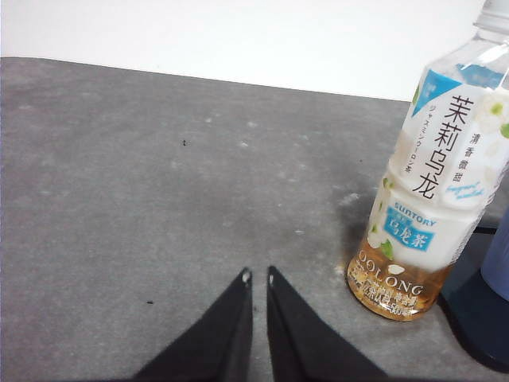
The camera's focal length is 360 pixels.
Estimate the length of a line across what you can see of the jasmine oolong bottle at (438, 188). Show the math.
Actual span ≈ 18.6 cm
Edge pixels: (389, 318), (496, 39)
Apparent span = √((496 − 389)² + (318 − 39)²) = 299 px
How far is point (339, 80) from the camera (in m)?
0.716
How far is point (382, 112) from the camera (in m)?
0.674
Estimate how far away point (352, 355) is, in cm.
7.3
